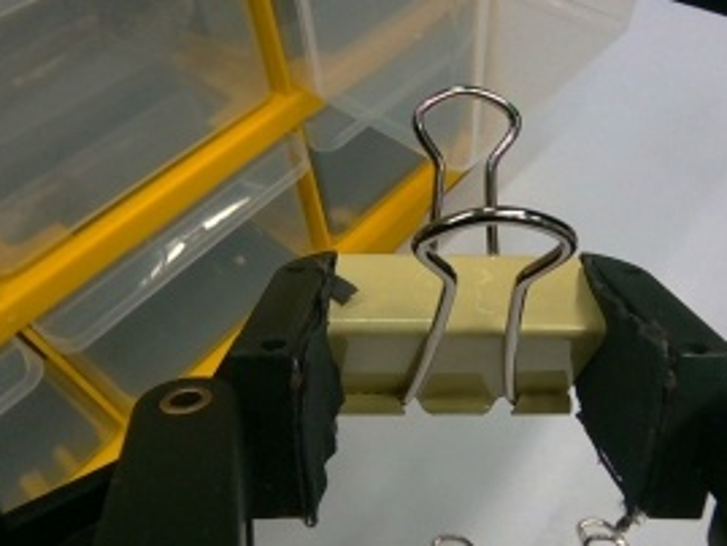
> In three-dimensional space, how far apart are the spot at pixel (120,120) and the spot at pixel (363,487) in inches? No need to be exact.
7
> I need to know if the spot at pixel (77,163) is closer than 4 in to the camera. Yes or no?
no
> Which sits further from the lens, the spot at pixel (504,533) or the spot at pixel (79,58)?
spot at pixel (504,533)
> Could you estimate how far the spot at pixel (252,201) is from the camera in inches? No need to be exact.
9
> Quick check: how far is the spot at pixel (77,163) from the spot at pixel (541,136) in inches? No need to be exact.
11
